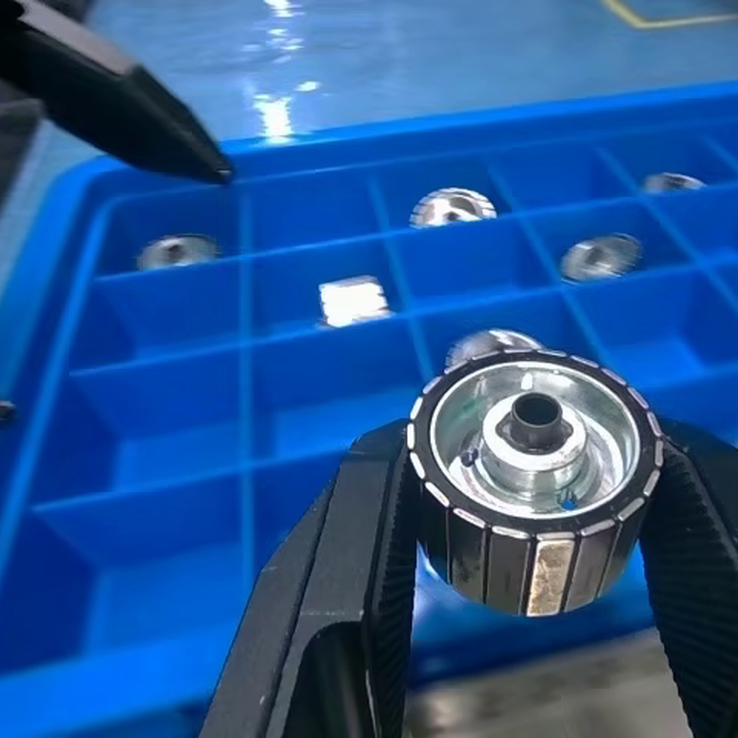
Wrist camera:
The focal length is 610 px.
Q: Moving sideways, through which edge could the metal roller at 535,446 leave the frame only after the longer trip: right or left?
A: left
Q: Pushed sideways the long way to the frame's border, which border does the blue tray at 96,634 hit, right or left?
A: right
